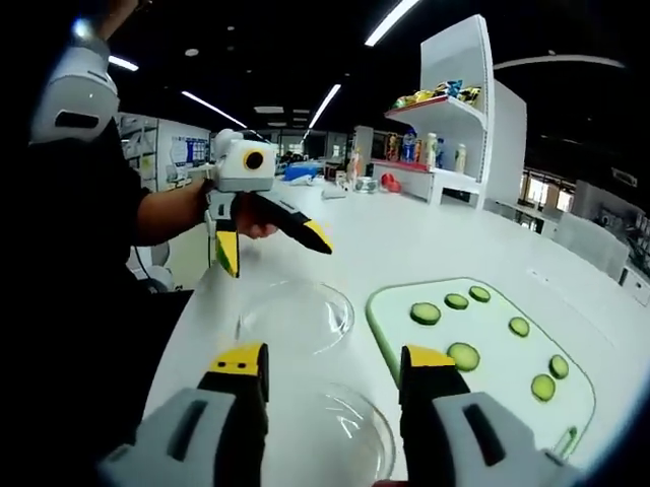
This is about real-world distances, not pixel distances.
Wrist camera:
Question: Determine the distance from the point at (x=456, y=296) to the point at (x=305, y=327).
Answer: I get 18.1 centimetres.

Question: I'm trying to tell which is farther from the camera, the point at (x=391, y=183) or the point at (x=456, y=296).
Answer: That would be the point at (x=391, y=183).

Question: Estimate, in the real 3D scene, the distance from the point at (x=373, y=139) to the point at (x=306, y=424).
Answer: My estimate is 699.6 centimetres.

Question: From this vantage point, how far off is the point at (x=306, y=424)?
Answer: Depth: 10.0 centimetres.

